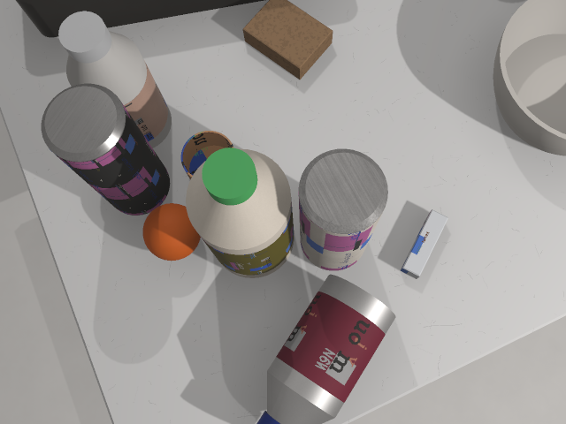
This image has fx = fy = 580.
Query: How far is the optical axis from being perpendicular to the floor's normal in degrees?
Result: about 74°
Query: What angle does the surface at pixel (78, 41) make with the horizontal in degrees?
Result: about 0°
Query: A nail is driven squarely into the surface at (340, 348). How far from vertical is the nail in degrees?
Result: about 13°
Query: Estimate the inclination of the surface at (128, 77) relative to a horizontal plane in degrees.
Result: about 63°
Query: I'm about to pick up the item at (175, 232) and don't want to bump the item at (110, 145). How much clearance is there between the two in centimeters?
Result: about 0.8 centimeters
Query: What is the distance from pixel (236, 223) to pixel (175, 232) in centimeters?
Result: about 10.3 centimeters
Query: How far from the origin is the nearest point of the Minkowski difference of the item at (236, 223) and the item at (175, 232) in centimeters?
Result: about 0.5 centimeters
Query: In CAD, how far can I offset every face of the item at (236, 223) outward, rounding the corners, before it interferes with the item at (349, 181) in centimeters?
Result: about 0.5 centimeters
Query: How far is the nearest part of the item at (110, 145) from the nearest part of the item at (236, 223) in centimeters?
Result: about 4.6 centimeters
